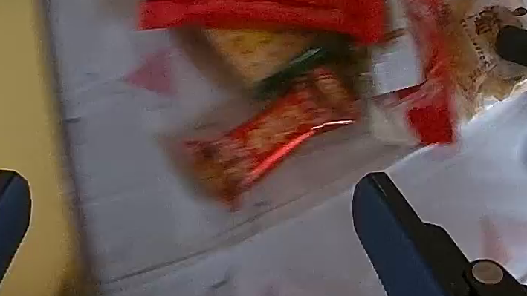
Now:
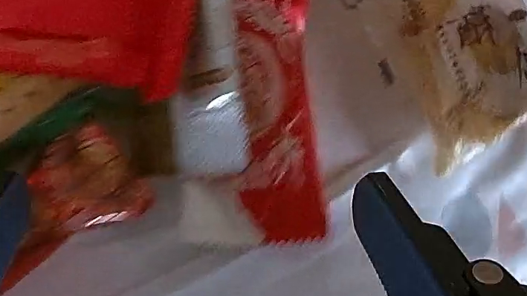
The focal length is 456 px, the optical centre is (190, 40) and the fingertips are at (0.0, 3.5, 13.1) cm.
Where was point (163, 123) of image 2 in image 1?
[366, 65]
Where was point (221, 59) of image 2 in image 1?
[400, 26]
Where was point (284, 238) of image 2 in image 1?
[433, 142]
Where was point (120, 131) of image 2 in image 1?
[339, 71]
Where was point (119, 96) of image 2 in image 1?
[339, 49]
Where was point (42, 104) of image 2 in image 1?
[295, 51]
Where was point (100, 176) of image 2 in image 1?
[330, 97]
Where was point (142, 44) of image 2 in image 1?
[360, 14]
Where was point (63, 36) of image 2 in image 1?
[317, 6]
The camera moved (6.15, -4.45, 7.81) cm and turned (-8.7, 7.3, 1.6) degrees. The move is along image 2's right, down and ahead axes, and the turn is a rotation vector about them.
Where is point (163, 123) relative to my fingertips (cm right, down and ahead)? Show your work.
Same point in image 1: (366, 65)
Lens distortion: too large to triangulate
Depth: about 12.4 cm
Right of the camera = (x - centre x) * depth / focal length = (163 - 190) * 12.4 / 456 = -0.7 cm
Down from the camera = (y - centre y) * depth / focal length = (123 - 40) * 12.4 / 456 = 2.3 cm
Offset = (right, down, depth) - fingertips = (-0.7, 2.3, 12.4) - (0.0, 3.5, 13.1) = (-0.7, -1.2, -0.7) cm
Is that point where the fingertips would close? maybe
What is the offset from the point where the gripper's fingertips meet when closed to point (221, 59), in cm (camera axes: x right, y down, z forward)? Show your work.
Same point in image 1: (400, 26)
Lens distortion: too large to triangulate
Depth: about 11.8 cm
Right of the camera = (x - centre x) * depth / focal length = (221 - 190) * 11.8 / 456 = 0.8 cm
Down from the camera = (y - centre y) * depth / focal length = (59 - 40) * 11.8 / 456 = 0.5 cm
Offset = (right, down, depth) - fingertips = (0.8, 0.5, 11.8) - (0.0, 3.5, 13.1) = (0.8, -3.0, -1.3) cm
Is that point where the fingertips would close? no
